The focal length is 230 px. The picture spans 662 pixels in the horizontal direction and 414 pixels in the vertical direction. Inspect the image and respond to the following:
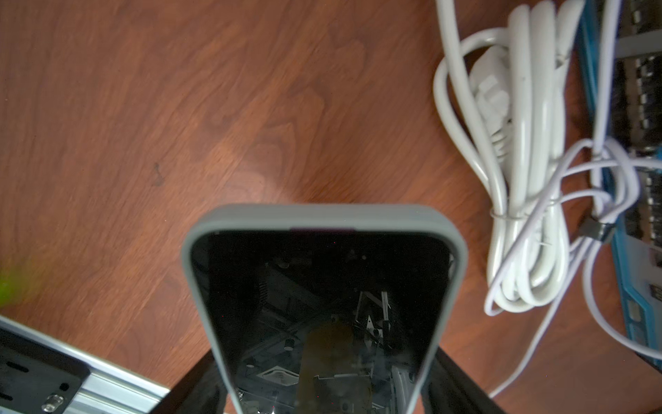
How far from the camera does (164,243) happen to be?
0.162 metres

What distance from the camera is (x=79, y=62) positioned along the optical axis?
0.122 metres

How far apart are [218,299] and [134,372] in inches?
8.88

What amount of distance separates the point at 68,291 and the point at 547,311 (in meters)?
0.398

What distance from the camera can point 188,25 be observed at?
12.1cm

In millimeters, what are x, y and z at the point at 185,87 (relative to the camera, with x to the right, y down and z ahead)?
(-81, -63, 130)

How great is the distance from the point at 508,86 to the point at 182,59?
166mm

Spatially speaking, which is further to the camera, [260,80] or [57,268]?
[57,268]

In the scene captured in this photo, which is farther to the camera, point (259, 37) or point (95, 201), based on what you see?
point (95, 201)

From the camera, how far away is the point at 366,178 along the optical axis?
0.513 ft

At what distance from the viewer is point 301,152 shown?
5.79 inches

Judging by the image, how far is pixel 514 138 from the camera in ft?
0.388

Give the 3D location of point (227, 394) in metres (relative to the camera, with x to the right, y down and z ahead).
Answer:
(-0.039, 0.066, 0.086)

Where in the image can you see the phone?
(322, 287)

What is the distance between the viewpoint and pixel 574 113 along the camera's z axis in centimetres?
15.1

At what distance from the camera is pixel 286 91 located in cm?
13.5

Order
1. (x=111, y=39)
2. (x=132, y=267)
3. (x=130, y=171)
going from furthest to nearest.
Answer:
(x=132, y=267) > (x=130, y=171) > (x=111, y=39)

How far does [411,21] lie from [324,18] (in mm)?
47
